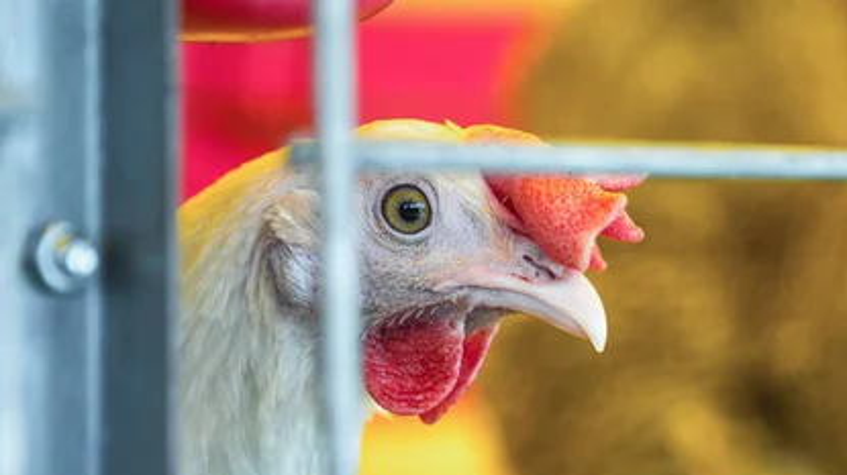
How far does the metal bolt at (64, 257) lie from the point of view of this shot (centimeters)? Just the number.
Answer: 44.0
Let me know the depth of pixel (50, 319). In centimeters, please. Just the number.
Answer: 44.2
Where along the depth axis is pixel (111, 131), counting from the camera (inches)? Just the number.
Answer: 17.5
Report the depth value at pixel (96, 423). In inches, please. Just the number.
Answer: 17.6
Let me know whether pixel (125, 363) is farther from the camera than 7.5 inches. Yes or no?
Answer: Yes
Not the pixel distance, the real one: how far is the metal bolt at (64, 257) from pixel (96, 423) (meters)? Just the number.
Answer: 0.032
